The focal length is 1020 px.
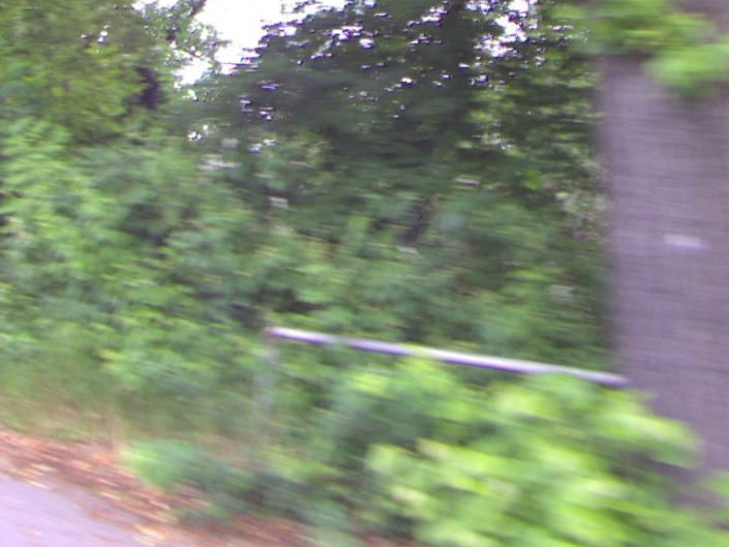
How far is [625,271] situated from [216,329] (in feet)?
8.23

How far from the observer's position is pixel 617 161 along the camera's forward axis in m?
3.50

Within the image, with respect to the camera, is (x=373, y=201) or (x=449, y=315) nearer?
(x=449, y=315)

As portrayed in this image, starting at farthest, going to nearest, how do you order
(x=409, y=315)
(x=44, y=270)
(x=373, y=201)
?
(x=373, y=201)
(x=44, y=270)
(x=409, y=315)

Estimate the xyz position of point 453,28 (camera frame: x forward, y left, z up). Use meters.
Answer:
(5.54, -0.47, 1.28)

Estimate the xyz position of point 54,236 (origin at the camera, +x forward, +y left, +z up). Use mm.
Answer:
(4929, 1542, 171)

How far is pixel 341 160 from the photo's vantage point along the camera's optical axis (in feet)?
23.6

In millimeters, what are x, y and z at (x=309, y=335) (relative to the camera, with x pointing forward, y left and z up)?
(5055, 277, -289)

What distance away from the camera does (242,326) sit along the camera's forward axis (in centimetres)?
544

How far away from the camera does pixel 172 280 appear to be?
5382 millimetres

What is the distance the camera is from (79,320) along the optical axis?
17.6 ft

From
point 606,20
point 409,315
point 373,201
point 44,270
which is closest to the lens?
point 606,20

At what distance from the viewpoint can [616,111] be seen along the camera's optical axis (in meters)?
3.51

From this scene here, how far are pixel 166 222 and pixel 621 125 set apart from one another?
2676 millimetres

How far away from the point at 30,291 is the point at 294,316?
1.73 m

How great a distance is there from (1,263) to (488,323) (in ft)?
9.72

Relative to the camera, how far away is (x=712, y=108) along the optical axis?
337 cm

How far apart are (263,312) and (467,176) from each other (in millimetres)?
1535

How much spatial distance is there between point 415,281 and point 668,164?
77.2 inches

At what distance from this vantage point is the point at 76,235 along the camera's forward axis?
5299 mm

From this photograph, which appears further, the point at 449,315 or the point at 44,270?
the point at 44,270

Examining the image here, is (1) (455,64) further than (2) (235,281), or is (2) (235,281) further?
(1) (455,64)

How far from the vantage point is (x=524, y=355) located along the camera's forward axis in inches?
189
